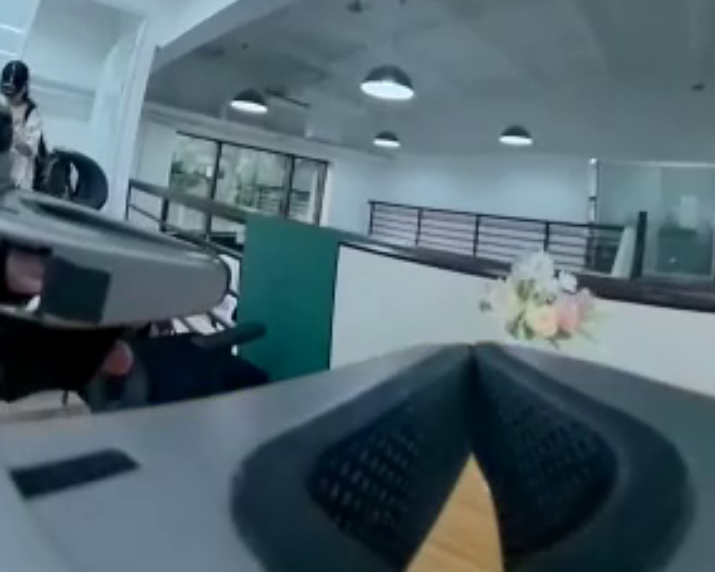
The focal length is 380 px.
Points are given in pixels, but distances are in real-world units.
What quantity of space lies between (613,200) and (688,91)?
2054mm

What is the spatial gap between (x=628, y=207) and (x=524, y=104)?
2389 millimetres

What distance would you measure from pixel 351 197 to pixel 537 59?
4206mm

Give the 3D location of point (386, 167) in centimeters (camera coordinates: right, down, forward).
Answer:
(48.9, -219.7, 698.9)

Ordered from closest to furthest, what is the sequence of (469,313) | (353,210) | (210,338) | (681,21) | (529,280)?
(529,280), (469,313), (210,338), (681,21), (353,210)

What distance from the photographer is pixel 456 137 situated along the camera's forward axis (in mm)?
6032

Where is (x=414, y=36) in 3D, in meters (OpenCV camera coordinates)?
(0.562, -3.028, 3.968)

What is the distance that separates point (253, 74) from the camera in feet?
17.130

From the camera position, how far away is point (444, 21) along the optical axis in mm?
3500

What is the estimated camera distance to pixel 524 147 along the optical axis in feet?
17.452

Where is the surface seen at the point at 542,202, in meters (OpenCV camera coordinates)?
(2.828, -1.178, 5.302)

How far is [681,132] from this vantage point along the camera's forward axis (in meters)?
3.740

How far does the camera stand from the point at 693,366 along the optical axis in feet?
1.823

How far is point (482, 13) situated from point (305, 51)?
2.737 m

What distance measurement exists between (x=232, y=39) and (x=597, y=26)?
15.940 ft

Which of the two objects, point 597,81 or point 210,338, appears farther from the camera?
point 597,81

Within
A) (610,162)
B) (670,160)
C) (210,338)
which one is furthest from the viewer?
(610,162)

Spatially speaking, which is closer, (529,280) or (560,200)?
(529,280)

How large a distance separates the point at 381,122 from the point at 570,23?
13.014 ft

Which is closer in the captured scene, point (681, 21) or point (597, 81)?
point (681, 21)

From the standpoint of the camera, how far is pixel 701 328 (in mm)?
537

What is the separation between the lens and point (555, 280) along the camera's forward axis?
1.597ft

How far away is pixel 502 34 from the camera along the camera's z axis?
3558 mm
